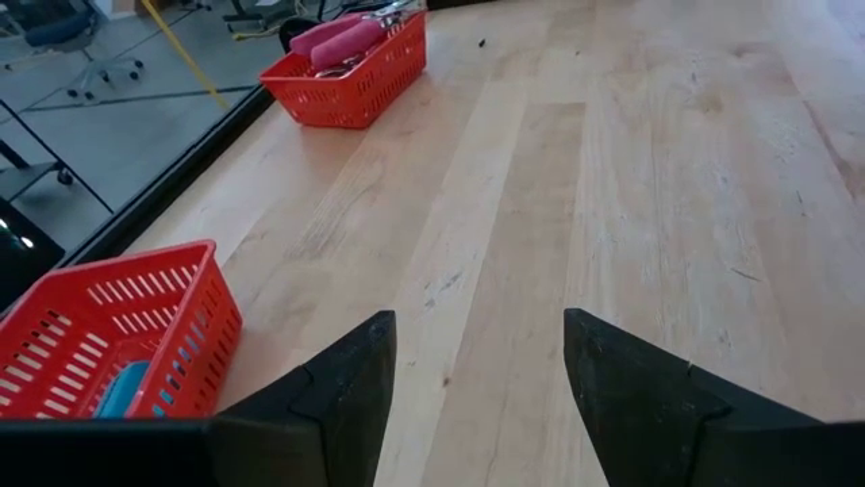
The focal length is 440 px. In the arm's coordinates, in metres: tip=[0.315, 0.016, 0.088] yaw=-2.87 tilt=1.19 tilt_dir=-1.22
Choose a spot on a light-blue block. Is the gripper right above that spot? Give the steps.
Light-blue block: at (120, 390)
Spot straight below the gripper: (509, 471)
Error right in the image: about -0.188 m
Error up in the image: about 0.047 m
Image right, in the arm's axes = (cos(yaw), sin(yaw)) = (cos(-2.87), sin(-2.87)) = (-0.963, -0.268)
Image up, in the arm's axes = (-sin(yaw), cos(yaw)) = (0.268, -0.963)
Move = error right * image right + error up * image up = -0.188 * (-0.963, -0.268) + 0.047 * (0.268, -0.963) = (0.194, 0.005) m
New position = tip + move = (0.315, 0.016) + (0.194, 0.005) = (0.509, 0.021) m
Distance to move = sqrt(0.194^2 + 0.005^2) = 0.194 m
Lined up (within 0.02 m)? 0.194 >= 0.02, so no
